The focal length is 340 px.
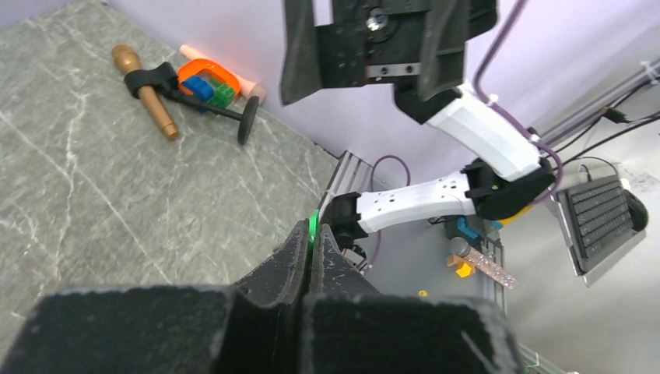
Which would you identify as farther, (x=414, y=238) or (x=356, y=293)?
(x=414, y=238)

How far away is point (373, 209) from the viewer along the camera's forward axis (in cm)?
59.3

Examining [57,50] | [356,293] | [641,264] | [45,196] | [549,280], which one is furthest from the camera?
[549,280]

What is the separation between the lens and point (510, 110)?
73.4 centimetres

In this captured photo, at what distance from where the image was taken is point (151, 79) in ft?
2.212

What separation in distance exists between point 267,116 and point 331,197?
0.858 feet

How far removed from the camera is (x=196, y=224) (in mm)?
616

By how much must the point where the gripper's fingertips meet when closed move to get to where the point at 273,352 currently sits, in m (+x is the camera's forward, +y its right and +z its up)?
(-0.093, -0.003, -0.010)

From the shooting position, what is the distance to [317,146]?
87.8 centimetres

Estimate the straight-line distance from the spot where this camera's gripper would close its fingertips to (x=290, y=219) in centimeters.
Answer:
57.8

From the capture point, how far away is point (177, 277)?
1.820 feet

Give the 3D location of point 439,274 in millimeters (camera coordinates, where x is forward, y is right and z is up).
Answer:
(847, 279, -216)

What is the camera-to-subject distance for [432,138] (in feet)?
2.635

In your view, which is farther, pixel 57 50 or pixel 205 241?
pixel 57 50

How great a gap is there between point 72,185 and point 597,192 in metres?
0.968

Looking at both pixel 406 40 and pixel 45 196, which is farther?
pixel 45 196

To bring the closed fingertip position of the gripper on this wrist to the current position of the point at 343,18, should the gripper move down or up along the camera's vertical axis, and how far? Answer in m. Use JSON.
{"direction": "up", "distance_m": 0.152}

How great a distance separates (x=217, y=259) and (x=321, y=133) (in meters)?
0.435

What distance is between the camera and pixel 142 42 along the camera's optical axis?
0.774 m

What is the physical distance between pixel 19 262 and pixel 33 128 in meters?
0.237

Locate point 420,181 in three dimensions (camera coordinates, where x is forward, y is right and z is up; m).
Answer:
(0.910, 0.248, 0.019)

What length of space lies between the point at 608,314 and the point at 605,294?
151 mm

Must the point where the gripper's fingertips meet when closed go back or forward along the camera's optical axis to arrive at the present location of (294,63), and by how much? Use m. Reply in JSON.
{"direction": "forward", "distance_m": 0.074}

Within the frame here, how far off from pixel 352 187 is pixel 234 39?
1.480 ft

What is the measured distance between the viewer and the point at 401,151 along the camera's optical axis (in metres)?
0.859

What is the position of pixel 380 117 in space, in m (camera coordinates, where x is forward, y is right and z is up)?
(0.803, 0.124, 0.171)

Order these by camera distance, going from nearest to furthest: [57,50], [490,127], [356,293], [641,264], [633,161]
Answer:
1. [356,293]
2. [490,127]
3. [57,50]
4. [633,161]
5. [641,264]
